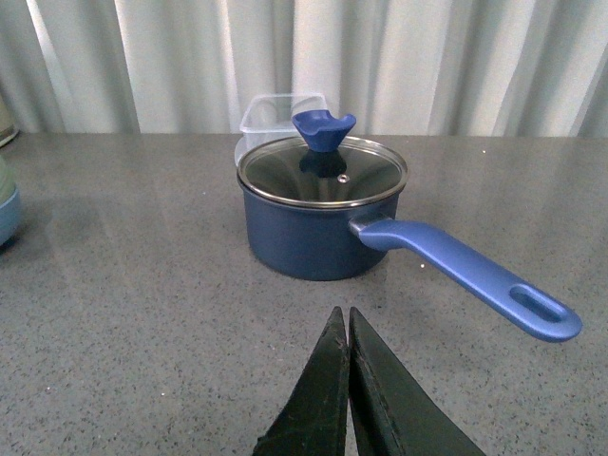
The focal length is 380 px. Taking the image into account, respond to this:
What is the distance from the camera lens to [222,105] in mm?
739

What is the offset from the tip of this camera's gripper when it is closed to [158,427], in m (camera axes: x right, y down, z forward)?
(-0.104, 0.105, 0.146)

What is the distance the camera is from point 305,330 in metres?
0.318

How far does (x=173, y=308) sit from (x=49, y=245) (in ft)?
0.646

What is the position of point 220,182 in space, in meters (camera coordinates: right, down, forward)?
(-0.124, -0.074, 0.561)

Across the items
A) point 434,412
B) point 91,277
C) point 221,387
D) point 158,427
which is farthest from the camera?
point 91,277

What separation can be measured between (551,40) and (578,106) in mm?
134

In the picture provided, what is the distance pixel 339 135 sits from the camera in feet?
1.159

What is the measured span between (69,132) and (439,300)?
781 millimetres

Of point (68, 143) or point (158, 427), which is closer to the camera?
point (158, 427)

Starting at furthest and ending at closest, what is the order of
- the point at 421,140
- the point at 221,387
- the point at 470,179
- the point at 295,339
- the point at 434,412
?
1. the point at 421,140
2. the point at 470,179
3. the point at 295,339
4. the point at 221,387
5. the point at 434,412

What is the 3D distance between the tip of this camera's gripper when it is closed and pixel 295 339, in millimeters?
219

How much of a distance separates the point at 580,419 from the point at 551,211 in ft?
1.037

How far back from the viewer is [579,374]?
0.280 m

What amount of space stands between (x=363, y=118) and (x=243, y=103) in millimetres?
234

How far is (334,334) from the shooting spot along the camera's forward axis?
8.6 centimetres

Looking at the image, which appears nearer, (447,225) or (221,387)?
(221,387)

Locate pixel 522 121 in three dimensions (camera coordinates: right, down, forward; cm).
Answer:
(44.4, -22.7, 76.2)

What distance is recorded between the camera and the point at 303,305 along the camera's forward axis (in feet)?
1.122

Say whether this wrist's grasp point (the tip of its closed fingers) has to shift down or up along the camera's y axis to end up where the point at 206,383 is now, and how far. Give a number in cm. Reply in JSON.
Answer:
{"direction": "down", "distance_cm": 8.7}

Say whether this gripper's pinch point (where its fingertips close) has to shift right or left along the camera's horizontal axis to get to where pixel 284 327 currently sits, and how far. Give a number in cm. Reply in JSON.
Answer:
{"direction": "left", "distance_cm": 2.5}

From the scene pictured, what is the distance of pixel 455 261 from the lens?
0.796 feet

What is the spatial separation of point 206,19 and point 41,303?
546 millimetres

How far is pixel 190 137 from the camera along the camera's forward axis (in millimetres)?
739

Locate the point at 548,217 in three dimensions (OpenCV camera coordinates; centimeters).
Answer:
(31.2, -2.0, 47.9)

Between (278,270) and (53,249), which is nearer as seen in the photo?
(278,270)

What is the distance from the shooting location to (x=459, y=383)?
274 mm
